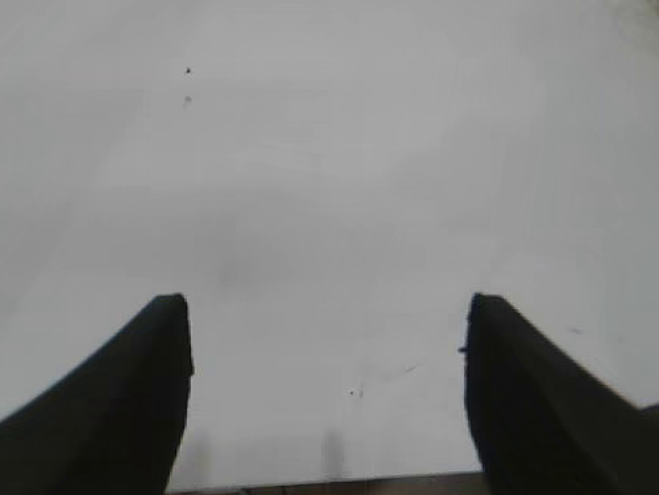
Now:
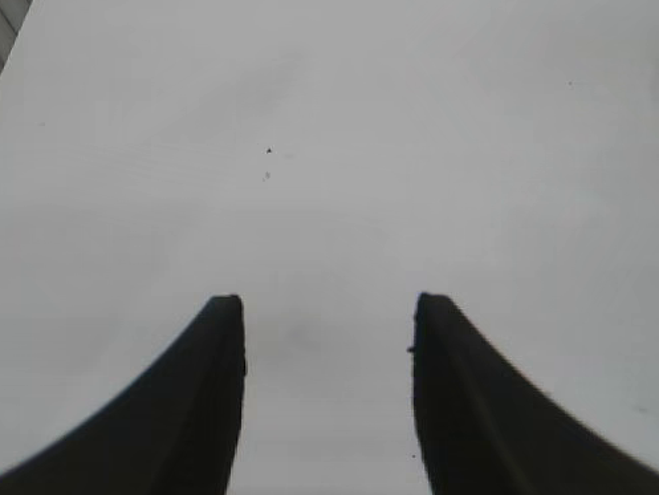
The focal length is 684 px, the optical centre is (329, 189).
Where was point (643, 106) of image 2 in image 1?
[588, 8]
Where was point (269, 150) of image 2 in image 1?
[188, 71]
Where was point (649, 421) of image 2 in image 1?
[584, 344]
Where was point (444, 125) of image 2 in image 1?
[379, 34]
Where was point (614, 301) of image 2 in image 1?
[553, 223]
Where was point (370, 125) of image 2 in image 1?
[298, 36]
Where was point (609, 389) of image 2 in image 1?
[546, 314]
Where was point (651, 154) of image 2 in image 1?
[595, 62]
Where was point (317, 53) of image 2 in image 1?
out of view
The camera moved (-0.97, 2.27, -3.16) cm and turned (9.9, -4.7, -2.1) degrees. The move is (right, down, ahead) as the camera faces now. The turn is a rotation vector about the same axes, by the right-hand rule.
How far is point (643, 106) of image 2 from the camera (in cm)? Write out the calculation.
Same point in image 1: (588, 8)
Lens distortion: small
Without the rotation = (588, 8) rotated by (-9.9, 4.7, 2.1) degrees = (650, 137)
Parallax in y = 137 − 106 = 31 px
Pixels from centre = 137 − 189 = -52 px
Depth = (focal length × move down − pixels from centre × move ahead) / parallax = (684 × 2.27 − (-52) × (-3.16)) / 31 = (1552.68 − 164.32) / 31 = 1388.36 / 31 = 44.8 cm
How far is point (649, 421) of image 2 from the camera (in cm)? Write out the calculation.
Same point in image 1: (584, 344)
Lens distortion: small
Without the rotation = (584, 344) rotated by (-9.9, 4.7, 2.1) degrees = (659, 495)
Parallax in y = 495 − 421 = 74 px
Pixels from centre = 495 − 189 = 306 px
Depth = (focal length × move down − pixels from centre × move ahead) / parallax = (684 × 2.27 − 306 × (-3.16)) / 74 = (1552.68 − (-966.96)) / 74 = 2519.64 / 74 = 34.0 cm
